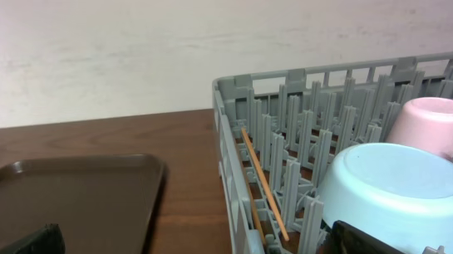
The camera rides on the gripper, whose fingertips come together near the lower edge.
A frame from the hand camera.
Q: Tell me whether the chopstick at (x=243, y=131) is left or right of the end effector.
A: right
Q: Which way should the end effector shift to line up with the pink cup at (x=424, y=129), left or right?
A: right
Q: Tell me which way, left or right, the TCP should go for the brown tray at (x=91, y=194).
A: left
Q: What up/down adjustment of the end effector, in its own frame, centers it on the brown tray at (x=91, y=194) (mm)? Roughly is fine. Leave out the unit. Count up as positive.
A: -155
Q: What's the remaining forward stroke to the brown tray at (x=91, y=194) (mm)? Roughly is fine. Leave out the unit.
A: 258
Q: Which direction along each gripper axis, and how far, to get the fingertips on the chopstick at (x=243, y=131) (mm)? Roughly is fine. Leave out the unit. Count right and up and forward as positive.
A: 91, -98, 370
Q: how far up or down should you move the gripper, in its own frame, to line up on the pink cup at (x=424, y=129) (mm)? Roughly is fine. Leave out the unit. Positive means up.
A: -25
